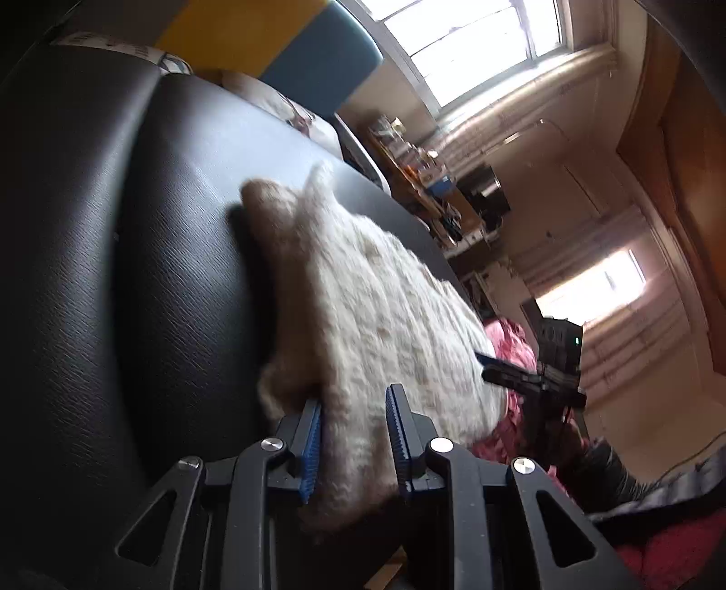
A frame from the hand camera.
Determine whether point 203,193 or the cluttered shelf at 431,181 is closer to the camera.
Point 203,193

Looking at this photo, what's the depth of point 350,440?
11.5 centimetres

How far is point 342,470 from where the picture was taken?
10.5 centimetres

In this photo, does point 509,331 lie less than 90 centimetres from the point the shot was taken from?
Nope

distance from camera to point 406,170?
134.7 centimetres

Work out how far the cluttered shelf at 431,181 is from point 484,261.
145.7 centimetres

